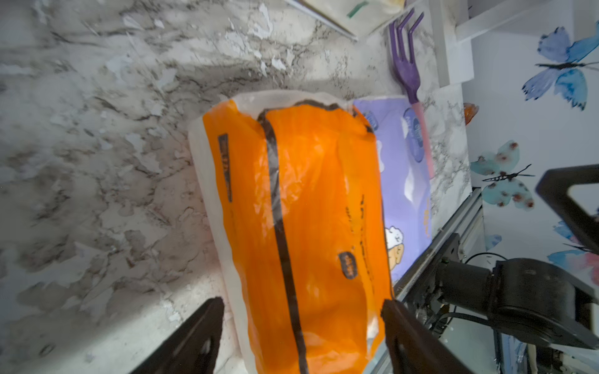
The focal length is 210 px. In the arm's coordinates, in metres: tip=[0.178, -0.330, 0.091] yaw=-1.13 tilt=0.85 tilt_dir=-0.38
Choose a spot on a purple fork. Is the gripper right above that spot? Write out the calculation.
Purple fork: at (404, 66)
Going straight down, the gripper lands at: (302, 309)
Offset right in the picture ≈ 0.215 m
Offset up in the picture ≈ 0.219 m
Picture right, in the arm's axes = (cos(yaw), sin(yaw)) = (cos(-1.13), sin(-1.13)) = (0.427, -0.904)
Picture up, in the arm's axes = (-sin(yaw), cos(yaw)) = (0.904, 0.427)
Move = offset right × picture right + offset up × picture up = 0.215 × (0.427, -0.904) + 0.219 × (0.904, 0.427) = (0.290, -0.101) m
New position = tip + move = (0.178, -0.330) + (0.290, -0.101) = (0.468, -0.431) m
Distance to move = √(0.290² + (-0.101)²) = 0.307 m
Lined up (within 0.02 m)? 0.307 ≥ 0.02, so no
